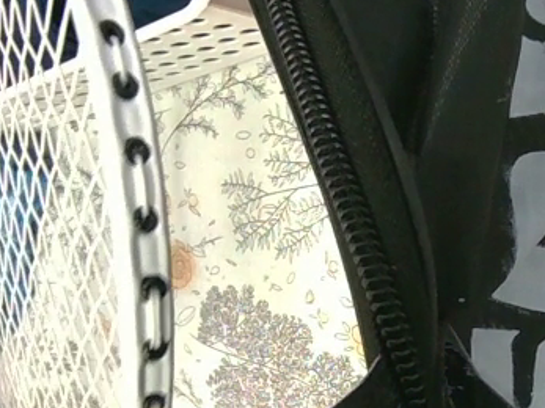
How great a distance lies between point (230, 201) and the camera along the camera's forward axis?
402 mm

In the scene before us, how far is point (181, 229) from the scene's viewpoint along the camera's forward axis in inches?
17.00

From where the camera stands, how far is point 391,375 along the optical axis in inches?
4.00

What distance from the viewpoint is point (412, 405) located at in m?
0.09

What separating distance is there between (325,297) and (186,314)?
0.371ft

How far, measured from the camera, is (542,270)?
0.23 metres

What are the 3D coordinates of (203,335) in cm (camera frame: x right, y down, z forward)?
(-3.9, 7.9, 42.3)

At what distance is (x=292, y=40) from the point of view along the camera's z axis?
11.3cm

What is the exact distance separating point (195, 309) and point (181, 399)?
2.35 inches

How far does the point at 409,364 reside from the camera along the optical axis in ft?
0.33

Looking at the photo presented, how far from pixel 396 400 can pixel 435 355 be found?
12 millimetres

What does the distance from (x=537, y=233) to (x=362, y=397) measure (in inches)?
6.05

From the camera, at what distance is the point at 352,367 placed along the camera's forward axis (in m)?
0.34

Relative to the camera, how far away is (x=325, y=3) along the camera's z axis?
11.3cm

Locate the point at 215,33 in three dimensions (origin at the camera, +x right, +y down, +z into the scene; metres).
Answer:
(-0.023, -0.076, 0.326)

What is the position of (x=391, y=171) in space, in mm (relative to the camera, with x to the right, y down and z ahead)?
(19, -5, 107)

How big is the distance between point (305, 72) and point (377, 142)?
1.6cm
